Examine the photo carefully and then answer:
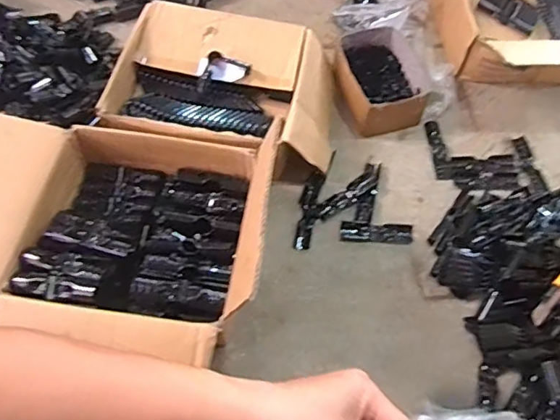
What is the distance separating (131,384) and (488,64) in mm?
951

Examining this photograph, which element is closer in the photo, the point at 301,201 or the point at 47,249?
the point at 47,249

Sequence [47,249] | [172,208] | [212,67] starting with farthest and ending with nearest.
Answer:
[212,67] → [172,208] → [47,249]

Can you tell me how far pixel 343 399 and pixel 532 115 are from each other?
88.5 cm

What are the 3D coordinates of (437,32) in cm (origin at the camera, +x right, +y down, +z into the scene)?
(35.8, -40.5, 115.4)

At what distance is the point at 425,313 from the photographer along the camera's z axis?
87.3 cm

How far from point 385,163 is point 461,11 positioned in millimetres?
374

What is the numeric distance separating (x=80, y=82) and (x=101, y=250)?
403mm

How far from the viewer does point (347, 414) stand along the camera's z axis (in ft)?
1.297

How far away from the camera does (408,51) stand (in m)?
1.058

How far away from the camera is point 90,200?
2.994 ft

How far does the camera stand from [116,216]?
880 millimetres

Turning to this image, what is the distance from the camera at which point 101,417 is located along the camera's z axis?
0.369m

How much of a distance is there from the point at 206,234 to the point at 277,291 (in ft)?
0.514

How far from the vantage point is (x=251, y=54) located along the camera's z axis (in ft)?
3.234

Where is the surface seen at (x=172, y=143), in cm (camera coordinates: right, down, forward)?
(-18.4, -11.5, 89.9)

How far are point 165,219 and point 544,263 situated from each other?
0.623 meters

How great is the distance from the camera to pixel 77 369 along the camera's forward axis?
369 mm

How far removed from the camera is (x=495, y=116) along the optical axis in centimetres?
107.0

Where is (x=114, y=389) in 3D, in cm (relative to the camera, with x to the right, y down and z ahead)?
(-11.0, 11.9, 37.3)

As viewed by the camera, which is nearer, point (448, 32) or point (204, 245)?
point (204, 245)

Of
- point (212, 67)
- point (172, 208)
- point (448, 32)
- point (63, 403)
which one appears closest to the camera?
point (63, 403)
